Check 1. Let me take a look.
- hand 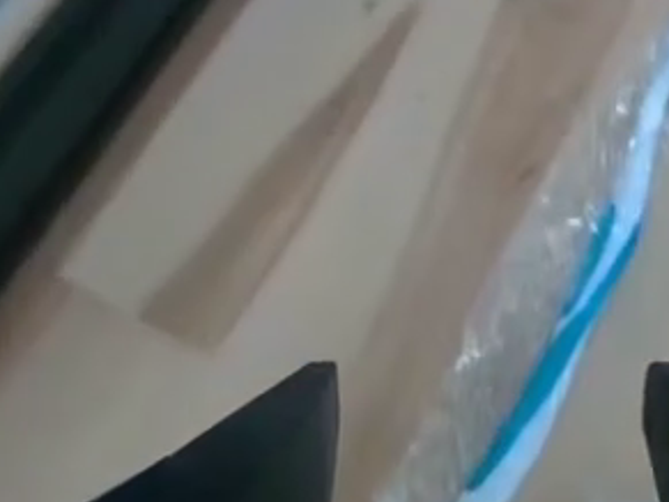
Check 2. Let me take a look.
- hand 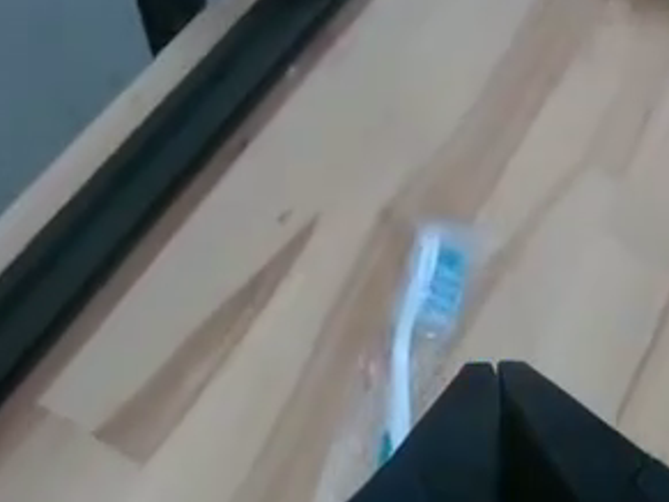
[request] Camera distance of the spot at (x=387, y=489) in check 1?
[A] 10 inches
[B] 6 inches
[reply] [B]
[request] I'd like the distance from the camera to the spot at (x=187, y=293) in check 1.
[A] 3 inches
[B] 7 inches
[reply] [B]
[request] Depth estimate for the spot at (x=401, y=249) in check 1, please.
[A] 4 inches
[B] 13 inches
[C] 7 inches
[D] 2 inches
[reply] [C]
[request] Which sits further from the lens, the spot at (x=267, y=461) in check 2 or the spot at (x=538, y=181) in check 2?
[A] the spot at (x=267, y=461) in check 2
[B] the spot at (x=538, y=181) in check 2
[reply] [B]
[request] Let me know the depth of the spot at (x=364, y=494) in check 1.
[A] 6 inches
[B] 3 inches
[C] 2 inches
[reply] [A]
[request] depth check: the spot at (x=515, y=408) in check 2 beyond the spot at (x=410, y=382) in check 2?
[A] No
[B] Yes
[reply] [A]
